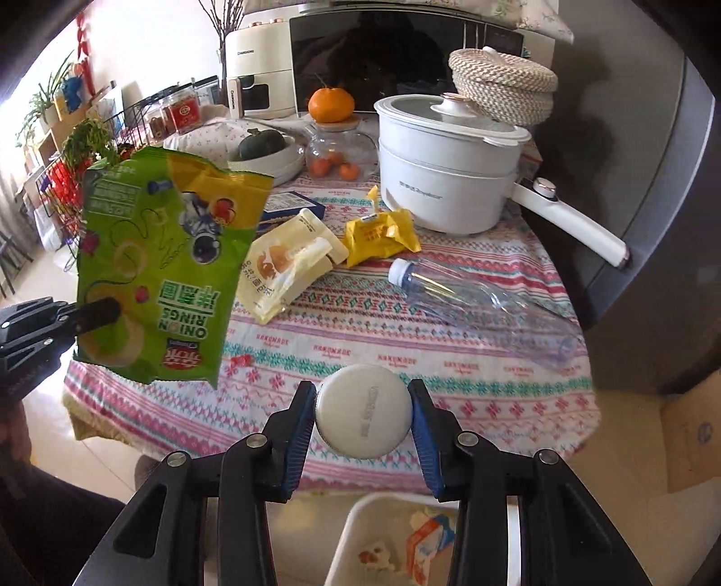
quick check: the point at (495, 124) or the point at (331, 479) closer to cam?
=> the point at (331, 479)
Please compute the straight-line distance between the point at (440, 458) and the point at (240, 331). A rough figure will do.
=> around 11 inches
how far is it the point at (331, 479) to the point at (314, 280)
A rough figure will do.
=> around 9 inches
